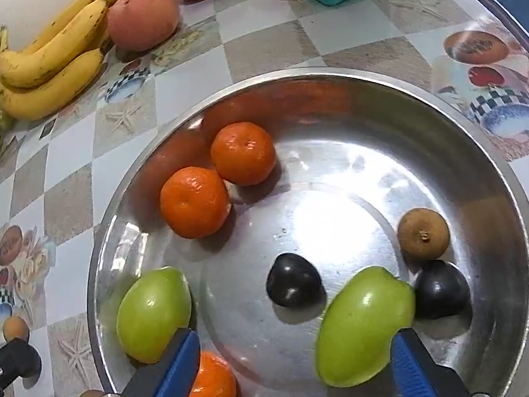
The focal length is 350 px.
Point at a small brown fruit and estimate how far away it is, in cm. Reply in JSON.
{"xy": [423, 232], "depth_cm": 14.7}
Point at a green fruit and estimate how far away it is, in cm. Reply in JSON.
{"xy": [373, 306], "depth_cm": 12.8}
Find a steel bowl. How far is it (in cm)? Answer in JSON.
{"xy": [367, 148], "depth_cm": 18.6}
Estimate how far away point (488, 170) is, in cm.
14.1
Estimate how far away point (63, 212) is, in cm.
23.8
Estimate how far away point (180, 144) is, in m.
0.193
